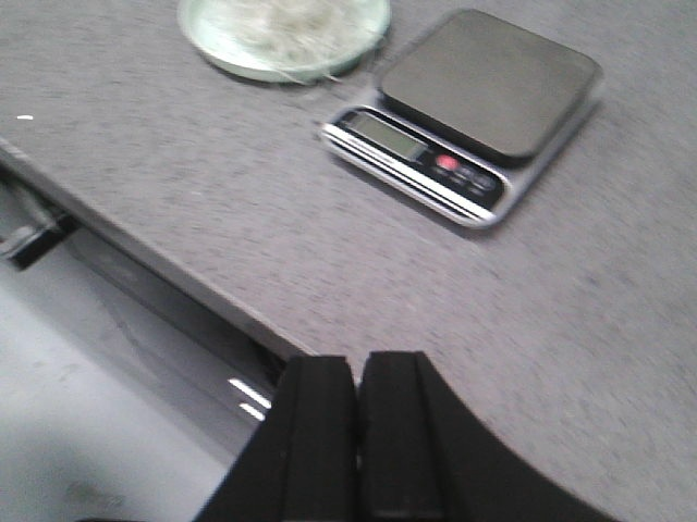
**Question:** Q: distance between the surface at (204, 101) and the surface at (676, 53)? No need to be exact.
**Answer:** distance from the surface at (204, 101) to the surface at (676, 53) is roughly 44 cm

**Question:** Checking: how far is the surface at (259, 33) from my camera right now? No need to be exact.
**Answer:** Relative to the camera, the surface at (259, 33) sits at a depth of 45 cm.

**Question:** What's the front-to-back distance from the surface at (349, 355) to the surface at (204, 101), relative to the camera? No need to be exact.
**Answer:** With the surface at (349, 355) set to zero depth, the surface at (204, 101) sits at 12 cm.

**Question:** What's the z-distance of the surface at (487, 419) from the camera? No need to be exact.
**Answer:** Relative to the camera, the surface at (487, 419) sits at a depth of 30 cm.

